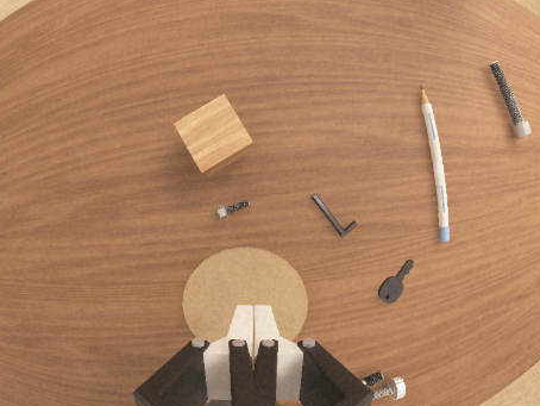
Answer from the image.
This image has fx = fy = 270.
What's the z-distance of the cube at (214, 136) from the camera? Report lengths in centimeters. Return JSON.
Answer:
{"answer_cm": 15}
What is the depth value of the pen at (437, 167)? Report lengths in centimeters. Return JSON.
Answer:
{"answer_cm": 20}
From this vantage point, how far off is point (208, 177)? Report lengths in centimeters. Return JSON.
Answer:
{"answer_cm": 19}
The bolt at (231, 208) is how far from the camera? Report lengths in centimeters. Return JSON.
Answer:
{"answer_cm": 19}
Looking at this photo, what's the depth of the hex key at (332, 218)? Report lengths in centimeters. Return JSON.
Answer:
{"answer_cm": 20}
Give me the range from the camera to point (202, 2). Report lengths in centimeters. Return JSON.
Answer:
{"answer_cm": 18}
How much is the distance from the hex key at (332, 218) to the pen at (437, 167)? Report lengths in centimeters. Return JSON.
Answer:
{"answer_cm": 11}
